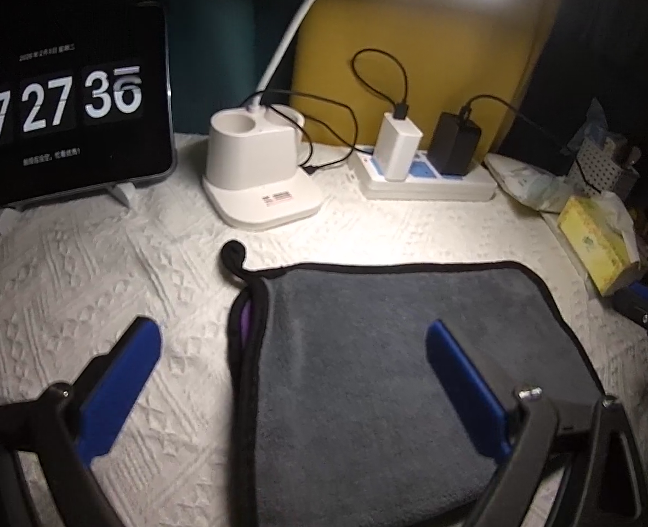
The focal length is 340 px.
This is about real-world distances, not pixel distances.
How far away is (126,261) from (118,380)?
0.18 metres

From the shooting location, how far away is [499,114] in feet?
1.20

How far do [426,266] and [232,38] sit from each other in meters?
0.29

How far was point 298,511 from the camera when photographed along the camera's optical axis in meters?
0.13

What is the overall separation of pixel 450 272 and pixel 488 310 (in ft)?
0.16

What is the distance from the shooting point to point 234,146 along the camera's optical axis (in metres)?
0.27

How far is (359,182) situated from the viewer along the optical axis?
36.0cm

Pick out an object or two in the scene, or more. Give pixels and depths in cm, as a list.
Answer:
- grey towel (381, 401): 19.5 cm
- counter (73, 290): 19.8 cm
- tablet clock (57, 109): 21.0 cm

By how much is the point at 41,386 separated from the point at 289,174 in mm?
284

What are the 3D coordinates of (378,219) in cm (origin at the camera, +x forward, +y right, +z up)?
(32.9, 5.4, 4.3)

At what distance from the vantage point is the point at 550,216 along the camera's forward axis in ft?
1.27

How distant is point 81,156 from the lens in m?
0.24

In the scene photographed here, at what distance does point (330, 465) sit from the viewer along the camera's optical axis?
158 millimetres

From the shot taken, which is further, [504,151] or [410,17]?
[504,151]

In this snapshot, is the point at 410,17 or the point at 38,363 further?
the point at 410,17

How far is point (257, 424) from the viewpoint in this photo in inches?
6.36

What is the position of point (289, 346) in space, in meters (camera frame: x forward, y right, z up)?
(0.205, -0.021, -0.052)

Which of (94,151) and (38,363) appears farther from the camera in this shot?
(94,151)
